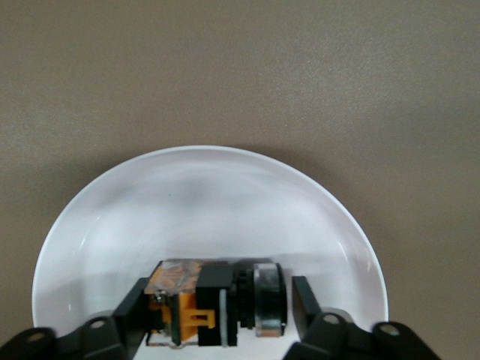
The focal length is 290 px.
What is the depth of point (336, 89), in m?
0.148
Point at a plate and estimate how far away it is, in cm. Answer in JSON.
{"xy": [185, 202], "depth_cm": 15.5}
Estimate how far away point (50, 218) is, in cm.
16.6
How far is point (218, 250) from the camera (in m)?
0.160
